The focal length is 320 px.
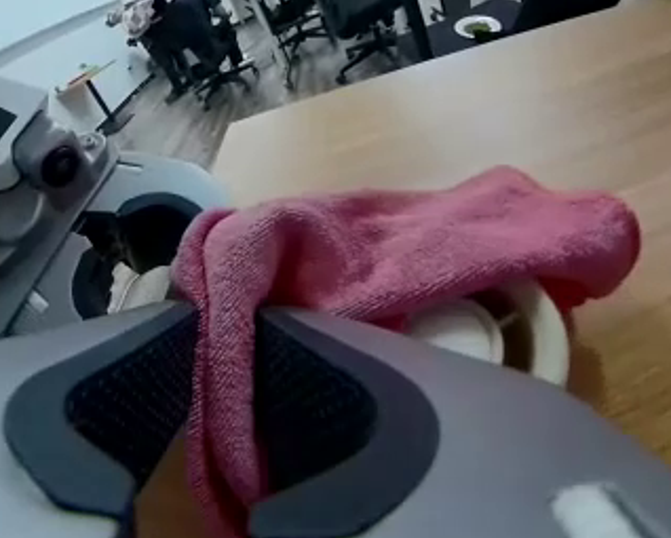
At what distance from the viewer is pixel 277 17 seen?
2186mm

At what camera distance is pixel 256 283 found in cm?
10.2

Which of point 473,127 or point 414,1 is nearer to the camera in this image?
point 473,127

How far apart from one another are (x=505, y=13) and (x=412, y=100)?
42.70 inches

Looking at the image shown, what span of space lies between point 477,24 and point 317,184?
3.640ft

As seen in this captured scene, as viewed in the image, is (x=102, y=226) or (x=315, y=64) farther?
(x=315, y=64)

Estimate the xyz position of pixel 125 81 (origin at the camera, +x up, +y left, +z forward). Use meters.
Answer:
(2.572, 2.948, 3.309)

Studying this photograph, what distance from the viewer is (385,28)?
1693 millimetres

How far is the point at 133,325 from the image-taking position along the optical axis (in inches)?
3.17

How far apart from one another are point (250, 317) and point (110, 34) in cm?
521.0

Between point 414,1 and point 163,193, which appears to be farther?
point 414,1

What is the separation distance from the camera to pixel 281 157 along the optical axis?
256 millimetres

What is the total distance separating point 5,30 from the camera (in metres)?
1.413

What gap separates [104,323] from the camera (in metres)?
0.077

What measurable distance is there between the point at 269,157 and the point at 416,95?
14.0 centimetres

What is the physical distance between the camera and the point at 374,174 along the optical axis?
215 millimetres

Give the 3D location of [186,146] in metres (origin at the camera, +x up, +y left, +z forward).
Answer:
(0.869, 1.082, 2.051)
